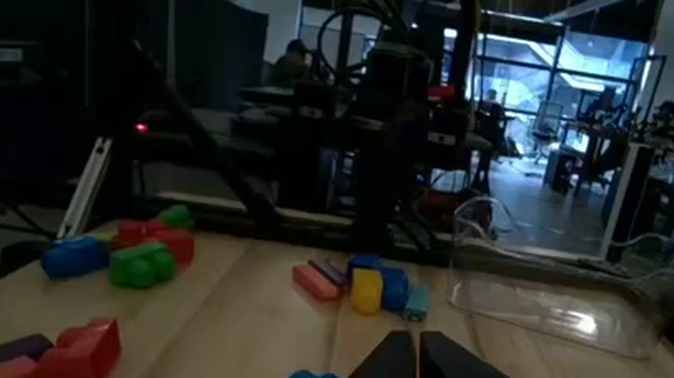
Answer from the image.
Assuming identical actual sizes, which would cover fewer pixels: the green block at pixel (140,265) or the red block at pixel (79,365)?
The green block
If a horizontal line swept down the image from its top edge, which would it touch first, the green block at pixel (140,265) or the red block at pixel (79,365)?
The green block
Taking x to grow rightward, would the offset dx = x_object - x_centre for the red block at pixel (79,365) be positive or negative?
Negative
